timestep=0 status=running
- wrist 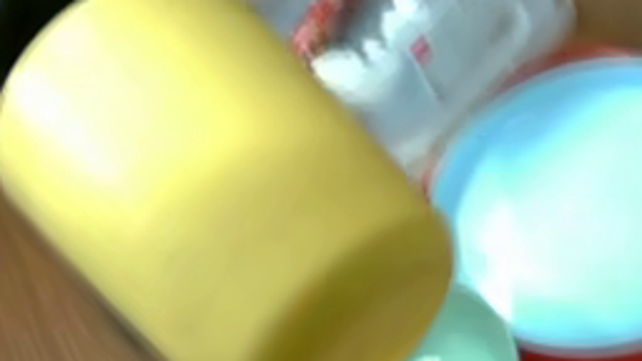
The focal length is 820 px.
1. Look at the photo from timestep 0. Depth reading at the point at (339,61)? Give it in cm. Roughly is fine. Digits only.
60
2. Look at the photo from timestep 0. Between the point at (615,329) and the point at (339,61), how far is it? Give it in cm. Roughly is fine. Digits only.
29
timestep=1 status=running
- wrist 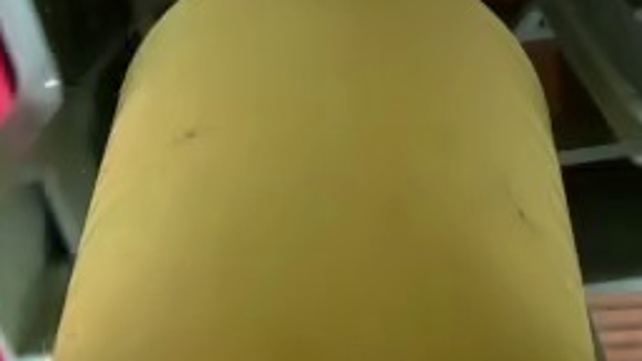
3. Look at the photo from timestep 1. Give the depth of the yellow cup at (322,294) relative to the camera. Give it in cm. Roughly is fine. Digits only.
7
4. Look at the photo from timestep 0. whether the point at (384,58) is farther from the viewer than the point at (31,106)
yes
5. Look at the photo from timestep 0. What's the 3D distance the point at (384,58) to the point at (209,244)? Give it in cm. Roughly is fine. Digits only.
32
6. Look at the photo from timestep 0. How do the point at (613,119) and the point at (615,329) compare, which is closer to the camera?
point at (615,329)
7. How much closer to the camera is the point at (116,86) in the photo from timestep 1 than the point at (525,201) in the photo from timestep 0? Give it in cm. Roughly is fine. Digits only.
29
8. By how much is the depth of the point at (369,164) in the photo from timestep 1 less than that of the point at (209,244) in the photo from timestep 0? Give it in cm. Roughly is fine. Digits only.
9
